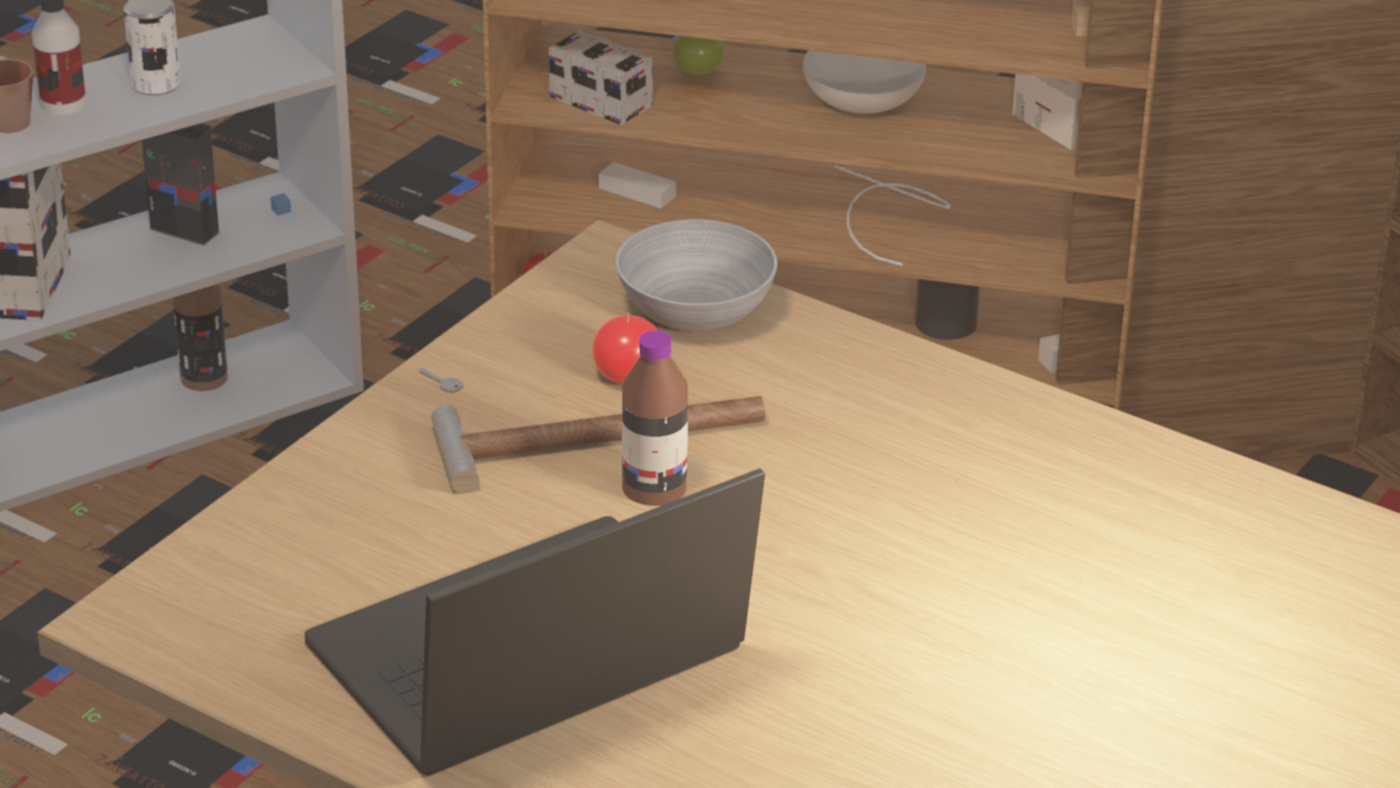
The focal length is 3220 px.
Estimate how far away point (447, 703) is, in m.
2.63
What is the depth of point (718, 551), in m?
2.72
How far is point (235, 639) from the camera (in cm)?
282.3
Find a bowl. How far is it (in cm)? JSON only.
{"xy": [696, 273], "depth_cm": 330.5}
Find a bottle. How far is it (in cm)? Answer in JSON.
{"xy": [654, 424], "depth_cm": 294.2}
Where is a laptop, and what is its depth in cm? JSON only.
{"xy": [551, 626], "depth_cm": 264.8}
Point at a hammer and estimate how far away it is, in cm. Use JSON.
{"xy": [561, 434], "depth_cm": 305.2}
